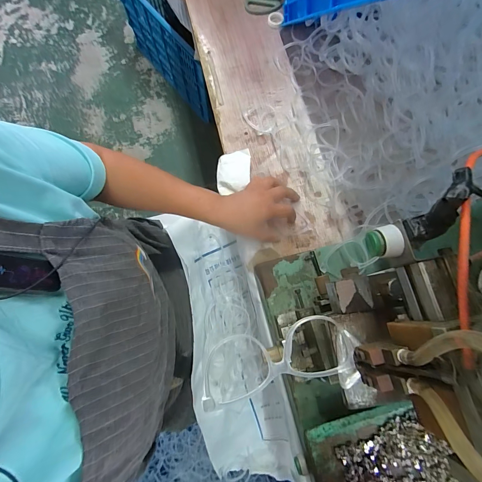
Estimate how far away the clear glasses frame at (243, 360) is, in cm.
24.9
